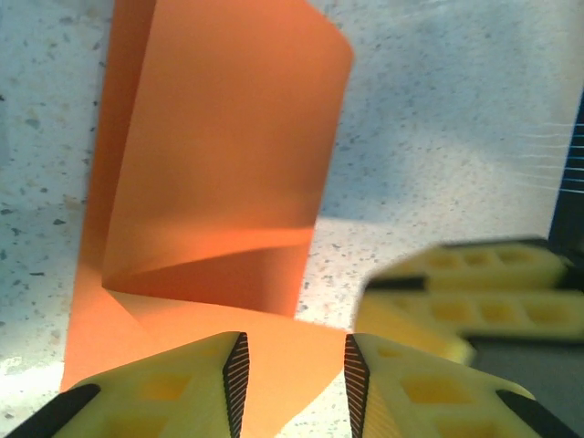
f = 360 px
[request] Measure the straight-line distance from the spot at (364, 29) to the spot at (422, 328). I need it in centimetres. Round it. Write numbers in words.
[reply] Fourteen centimetres
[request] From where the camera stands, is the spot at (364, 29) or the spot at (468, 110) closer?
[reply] The spot at (364, 29)
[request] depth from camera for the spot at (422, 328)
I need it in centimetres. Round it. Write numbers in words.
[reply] Nine centimetres
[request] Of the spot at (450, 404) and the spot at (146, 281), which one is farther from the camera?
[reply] The spot at (146, 281)
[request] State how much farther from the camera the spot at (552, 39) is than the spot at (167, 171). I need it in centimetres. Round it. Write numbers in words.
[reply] Twenty-seven centimetres
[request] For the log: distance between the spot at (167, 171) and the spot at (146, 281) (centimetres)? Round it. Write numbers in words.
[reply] Four centimetres
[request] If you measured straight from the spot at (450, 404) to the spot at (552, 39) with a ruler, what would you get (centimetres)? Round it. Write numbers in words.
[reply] Forty-seven centimetres
